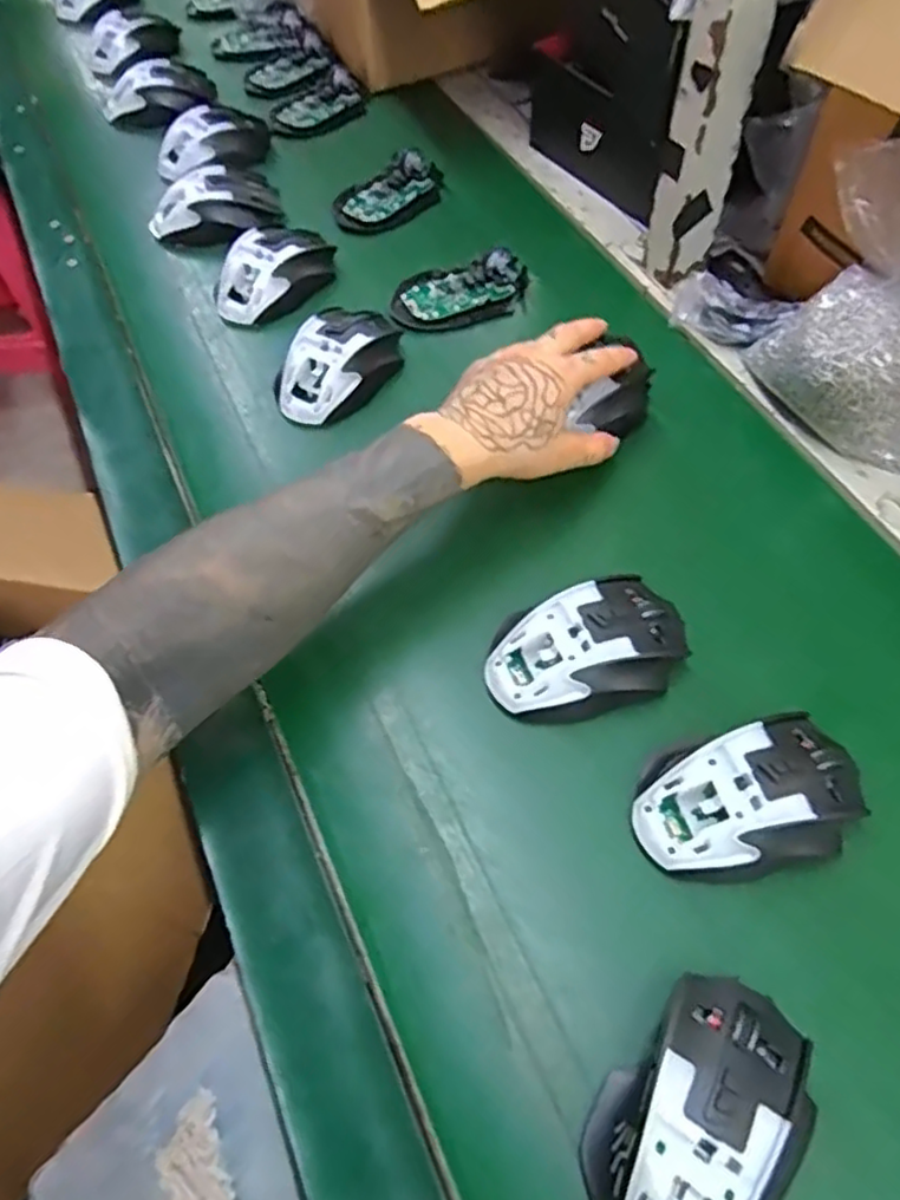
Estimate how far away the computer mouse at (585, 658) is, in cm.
44.0
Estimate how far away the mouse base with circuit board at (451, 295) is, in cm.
63.7
